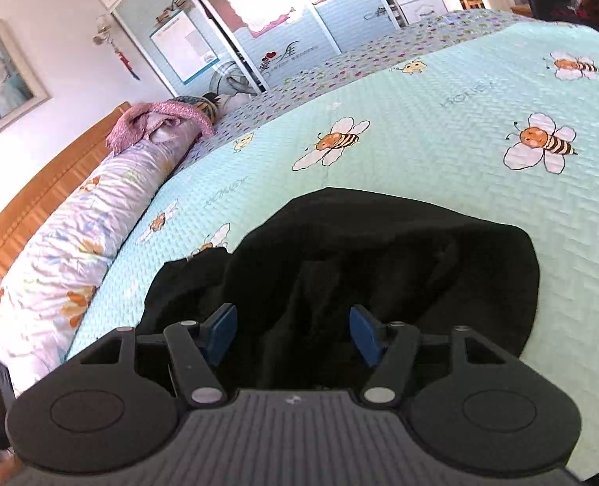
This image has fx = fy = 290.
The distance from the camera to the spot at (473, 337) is 7.6 cm.
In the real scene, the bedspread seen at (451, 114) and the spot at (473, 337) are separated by 45.7 cm, point to point.
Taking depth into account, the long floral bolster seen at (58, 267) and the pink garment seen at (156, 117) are 86.3 cm apart.
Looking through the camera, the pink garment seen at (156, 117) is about 118.0 cm away.
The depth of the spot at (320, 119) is 68.4 cm.
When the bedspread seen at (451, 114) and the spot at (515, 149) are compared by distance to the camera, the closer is the spot at (515, 149).
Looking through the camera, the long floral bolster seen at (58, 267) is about 64.5 cm away.
